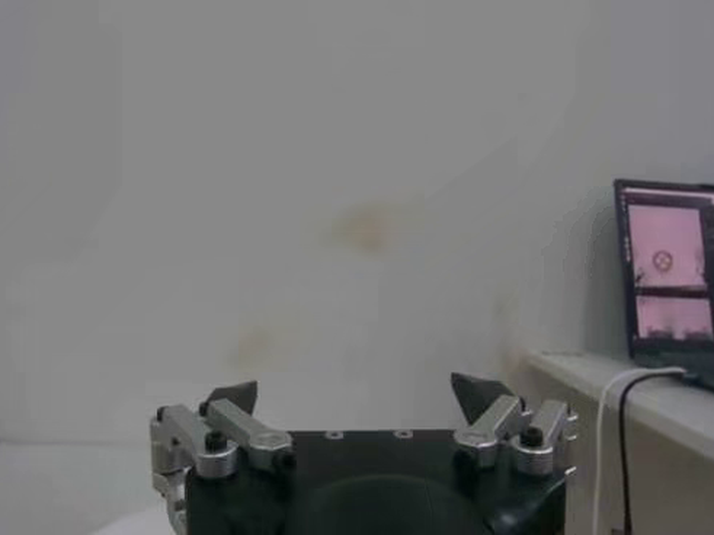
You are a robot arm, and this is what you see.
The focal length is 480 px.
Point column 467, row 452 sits 0.154m from the camera.
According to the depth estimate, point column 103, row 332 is 0.634m from the camera.
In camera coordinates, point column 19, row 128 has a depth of 0.622m.
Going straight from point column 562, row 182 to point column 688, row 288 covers 0.219m.
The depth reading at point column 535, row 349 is 0.700m.
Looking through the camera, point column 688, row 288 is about 0.663m away.
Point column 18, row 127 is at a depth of 0.622m.
